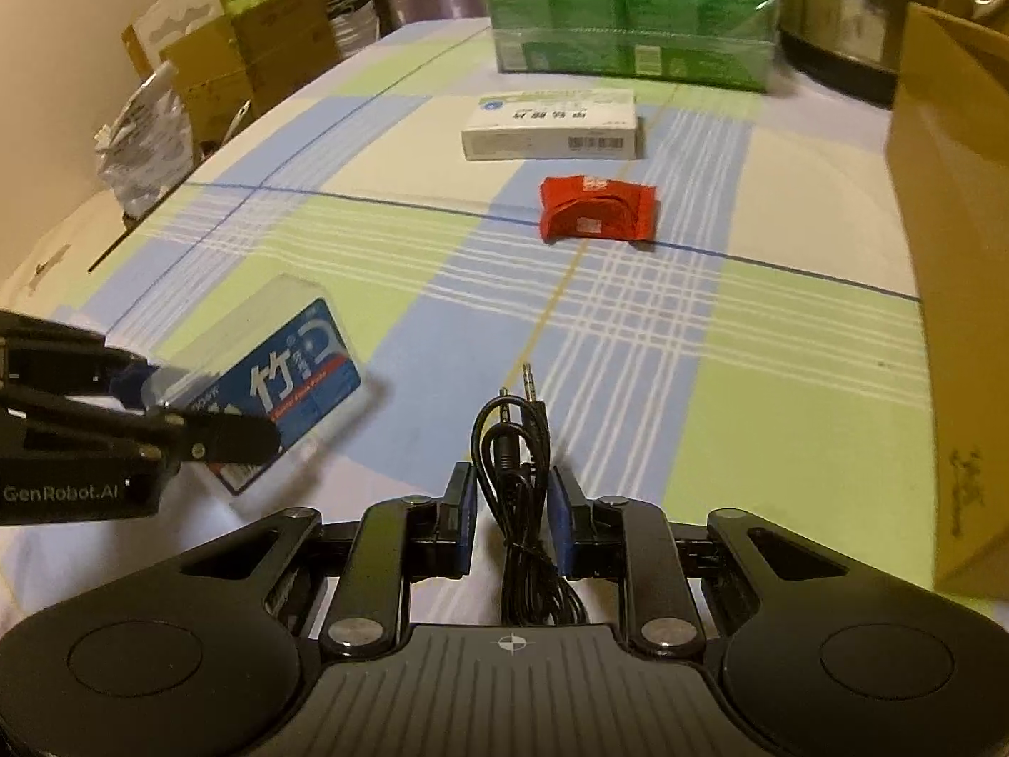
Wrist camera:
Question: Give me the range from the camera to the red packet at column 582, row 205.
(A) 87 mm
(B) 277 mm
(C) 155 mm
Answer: (B)

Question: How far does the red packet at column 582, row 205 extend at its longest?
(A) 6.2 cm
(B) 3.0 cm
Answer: (A)

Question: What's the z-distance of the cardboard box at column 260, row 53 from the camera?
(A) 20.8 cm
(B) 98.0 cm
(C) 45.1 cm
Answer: (B)

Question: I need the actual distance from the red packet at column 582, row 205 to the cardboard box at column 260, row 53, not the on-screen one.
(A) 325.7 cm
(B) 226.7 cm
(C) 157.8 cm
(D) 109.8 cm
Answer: (D)

